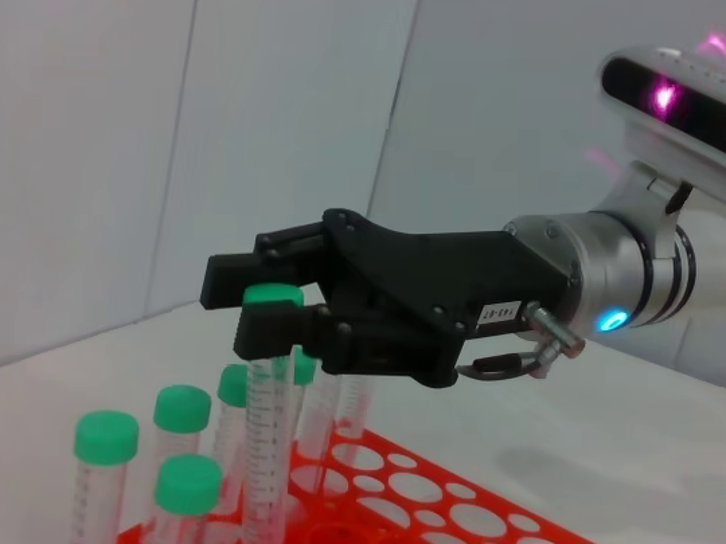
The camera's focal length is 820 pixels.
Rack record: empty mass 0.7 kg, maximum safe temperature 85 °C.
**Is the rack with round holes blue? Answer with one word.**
No

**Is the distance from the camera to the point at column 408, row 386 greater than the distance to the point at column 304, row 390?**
yes

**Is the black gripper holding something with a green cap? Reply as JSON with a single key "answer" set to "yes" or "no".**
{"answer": "yes"}

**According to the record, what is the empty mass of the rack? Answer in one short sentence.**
The rack's empty mass is 0.7 kg.

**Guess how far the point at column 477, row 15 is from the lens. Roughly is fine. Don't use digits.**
thirty-seven inches

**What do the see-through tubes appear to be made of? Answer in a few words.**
Clear plastic

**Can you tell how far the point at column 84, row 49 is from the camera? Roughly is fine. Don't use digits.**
twenty-one inches

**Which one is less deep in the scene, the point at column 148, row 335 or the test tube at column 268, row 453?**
the test tube at column 268, row 453

